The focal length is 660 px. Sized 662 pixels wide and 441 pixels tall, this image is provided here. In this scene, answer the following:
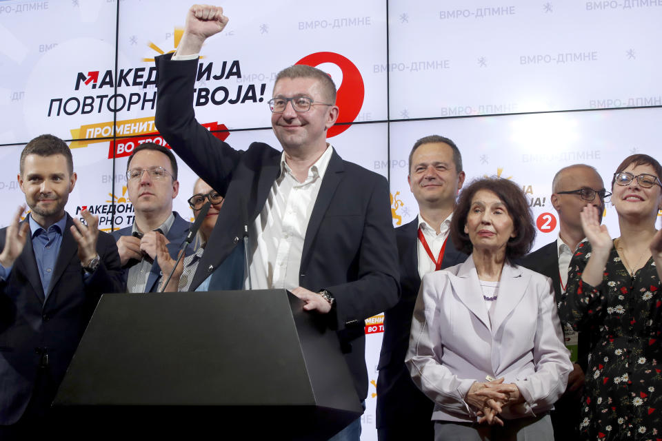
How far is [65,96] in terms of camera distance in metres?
5.15

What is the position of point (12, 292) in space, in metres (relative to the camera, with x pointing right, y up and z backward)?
(-1.25, -0.28, -2.59)

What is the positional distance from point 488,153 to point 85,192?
2958 millimetres

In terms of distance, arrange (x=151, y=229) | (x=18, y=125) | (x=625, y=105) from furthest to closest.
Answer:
(x=18, y=125), (x=625, y=105), (x=151, y=229)

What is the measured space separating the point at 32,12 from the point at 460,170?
12.9ft

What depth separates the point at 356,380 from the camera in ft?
6.36

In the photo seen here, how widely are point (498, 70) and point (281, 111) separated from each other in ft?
9.21

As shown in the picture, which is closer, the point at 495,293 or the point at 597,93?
the point at 495,293

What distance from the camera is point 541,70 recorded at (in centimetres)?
445

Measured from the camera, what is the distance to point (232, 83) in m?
4.89

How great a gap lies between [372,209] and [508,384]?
0.74 metres

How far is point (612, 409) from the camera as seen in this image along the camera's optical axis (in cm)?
229

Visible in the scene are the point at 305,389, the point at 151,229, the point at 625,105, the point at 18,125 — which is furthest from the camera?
the point at 18,125

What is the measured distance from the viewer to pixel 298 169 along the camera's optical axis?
217 cm

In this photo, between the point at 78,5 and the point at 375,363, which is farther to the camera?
the point at 78,5

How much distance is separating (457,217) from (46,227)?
1714 mm

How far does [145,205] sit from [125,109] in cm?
168

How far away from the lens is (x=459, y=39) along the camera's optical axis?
4.57 metres

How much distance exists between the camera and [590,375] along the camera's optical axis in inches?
93.5

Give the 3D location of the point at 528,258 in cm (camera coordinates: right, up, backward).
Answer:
(90, -17, -301)

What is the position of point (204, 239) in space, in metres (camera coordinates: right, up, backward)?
(-0.64, -0.10, -3.32)

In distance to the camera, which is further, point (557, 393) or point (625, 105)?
point (625, 105)

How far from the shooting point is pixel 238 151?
220 centimetres
